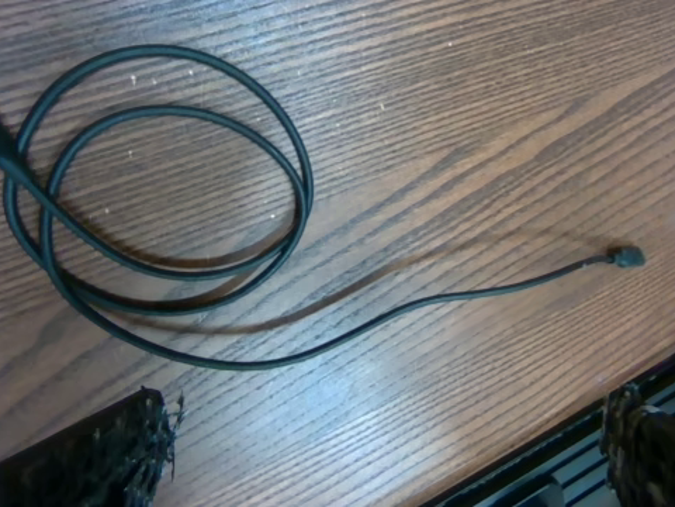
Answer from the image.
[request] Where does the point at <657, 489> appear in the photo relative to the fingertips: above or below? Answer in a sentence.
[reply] In the photo, the point at <657, 489> is below the fingertips.
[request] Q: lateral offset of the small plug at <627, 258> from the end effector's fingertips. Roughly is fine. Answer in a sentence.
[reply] Lining my fingers up with the small plug at <627, 258> takes a sideways move of 6 in right.
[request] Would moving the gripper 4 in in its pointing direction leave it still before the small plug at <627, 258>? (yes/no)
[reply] yes
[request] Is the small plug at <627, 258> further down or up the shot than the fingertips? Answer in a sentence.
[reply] The small plug at <627, 258> is further up in the shot.
